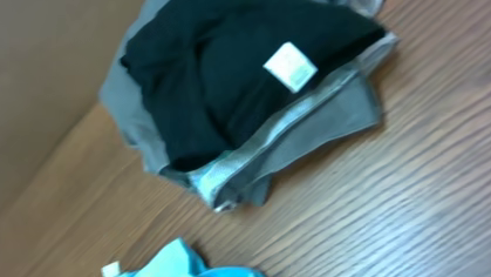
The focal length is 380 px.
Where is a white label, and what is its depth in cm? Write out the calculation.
Location: (290, 66)
Endpoints: (276, 53), (307, 81)
Size in pixels = sqrt((307 - 276)^2 + (81 - 53)^2) = 42 px
Physical size: about 3.5 cm
Distance = focal length * physical size / size in pixels = 380 * 3.5 / 42 = 31.7 cm
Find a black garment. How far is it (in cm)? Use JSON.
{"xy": [234, 13], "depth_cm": 36.9}
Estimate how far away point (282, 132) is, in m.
0.346
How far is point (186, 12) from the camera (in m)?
0.385
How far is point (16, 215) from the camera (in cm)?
67.8
